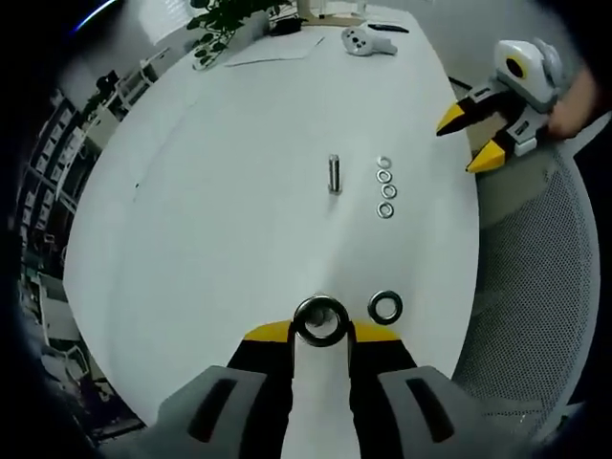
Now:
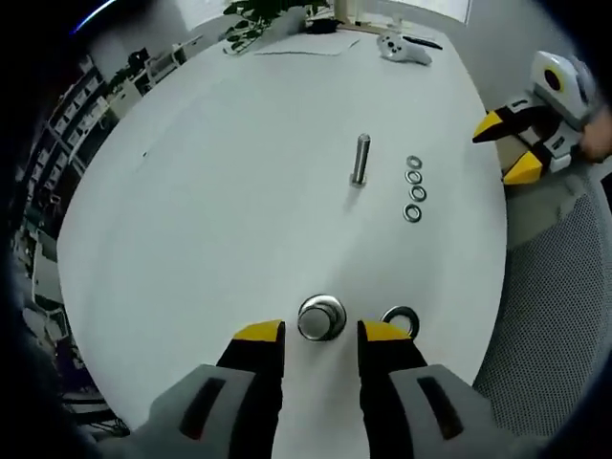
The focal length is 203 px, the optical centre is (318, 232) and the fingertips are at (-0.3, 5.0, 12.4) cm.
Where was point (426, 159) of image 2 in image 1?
[394, 156]
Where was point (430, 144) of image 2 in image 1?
[398, 141]
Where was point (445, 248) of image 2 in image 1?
[418, 237]
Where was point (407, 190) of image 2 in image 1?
[379, 190]
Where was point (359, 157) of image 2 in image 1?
[332, 173]
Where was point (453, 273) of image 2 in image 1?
[428, 258]
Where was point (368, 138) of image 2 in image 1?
[337, 158]
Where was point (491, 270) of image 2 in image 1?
[464, 250]
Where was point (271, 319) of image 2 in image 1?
[280, 320]
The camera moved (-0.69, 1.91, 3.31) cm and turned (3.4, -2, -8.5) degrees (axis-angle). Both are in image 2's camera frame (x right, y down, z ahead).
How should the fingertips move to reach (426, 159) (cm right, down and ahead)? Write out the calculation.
Match in image 1: (394, 156)
Lens distortion: too large to triangulate
Estimated depth ≈ 20.5 cm
Right of the camera ≈ 12.7 cm
Down from the camera ≈ -8.7 cm
From the fingertips = (right, down, depth) - fingertips = (12.7, -8.7, 20.5) - (-0.3, 5.0, 12.4) = (13.0, -13.7, 8.1) cm
If I closed now, would that point be between the fingertips? no
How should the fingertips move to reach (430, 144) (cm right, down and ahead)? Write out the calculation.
Match in image 1: (398, 141)
Lens distortion: too large to triangulate
Estimated depth ≈ 21.4 cm
Right of the camera ≈ 14.4 cm
Down from the camera ≈ -11.3 cm
From the fingertips = (right, down, depth) - fingertips = (14.4, -11.3, 21.4) - (-0.3, 5.0, 12.4) = (14.7, -16.3, 9.0) cm
If I closed now, would that point be between the fingertips? no
